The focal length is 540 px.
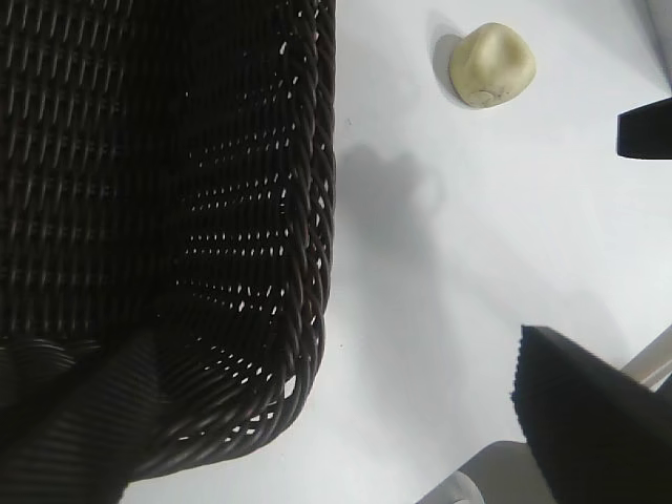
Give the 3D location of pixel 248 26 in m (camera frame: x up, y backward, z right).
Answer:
(0.102, -0.263, -0.045)

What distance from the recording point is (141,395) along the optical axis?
0.336ft

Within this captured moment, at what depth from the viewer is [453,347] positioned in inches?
16.14

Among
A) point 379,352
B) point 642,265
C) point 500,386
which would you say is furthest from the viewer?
point 642,265

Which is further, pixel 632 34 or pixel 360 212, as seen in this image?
pixel 632 34

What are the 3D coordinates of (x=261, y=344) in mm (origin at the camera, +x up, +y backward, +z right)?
(-42, -213, -32)

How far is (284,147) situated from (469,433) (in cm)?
28.0

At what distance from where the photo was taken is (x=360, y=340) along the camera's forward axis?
0.363 m

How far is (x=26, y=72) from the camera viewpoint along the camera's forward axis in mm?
257

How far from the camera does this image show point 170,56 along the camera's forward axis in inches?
11.76

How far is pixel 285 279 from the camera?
0.215 m

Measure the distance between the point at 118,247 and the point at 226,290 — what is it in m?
0.065

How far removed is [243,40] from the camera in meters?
0.264

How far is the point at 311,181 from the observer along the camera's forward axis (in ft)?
0.725

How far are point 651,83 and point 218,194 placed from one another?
60.5 cm

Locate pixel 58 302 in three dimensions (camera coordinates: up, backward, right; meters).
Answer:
(-0.030, -0.251, -0.130)

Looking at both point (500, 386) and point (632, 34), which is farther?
point (632, 34)

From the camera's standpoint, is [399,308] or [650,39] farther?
[650,39]

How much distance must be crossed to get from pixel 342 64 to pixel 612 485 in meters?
0.349

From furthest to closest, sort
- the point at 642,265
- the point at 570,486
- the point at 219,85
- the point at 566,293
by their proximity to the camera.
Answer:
the point at 642,265
the point at 566,293
the point at 219,85
the point at 570,486

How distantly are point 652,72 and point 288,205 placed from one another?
2.035ft

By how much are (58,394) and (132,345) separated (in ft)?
0.063

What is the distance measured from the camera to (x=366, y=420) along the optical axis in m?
0.355
